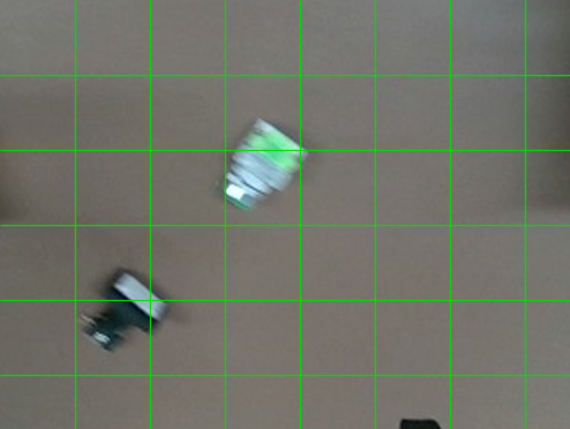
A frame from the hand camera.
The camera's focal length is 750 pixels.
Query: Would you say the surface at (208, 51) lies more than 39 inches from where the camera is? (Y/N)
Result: N
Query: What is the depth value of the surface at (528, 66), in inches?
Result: 22
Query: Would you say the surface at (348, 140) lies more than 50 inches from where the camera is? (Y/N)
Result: N
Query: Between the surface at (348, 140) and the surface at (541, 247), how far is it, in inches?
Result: 7
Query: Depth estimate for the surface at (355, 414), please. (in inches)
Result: 26
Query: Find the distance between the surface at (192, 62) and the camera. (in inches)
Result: 22
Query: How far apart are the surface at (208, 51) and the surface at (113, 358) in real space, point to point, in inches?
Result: 11
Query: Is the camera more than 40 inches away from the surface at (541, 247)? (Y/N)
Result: N
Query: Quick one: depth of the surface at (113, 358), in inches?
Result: 25
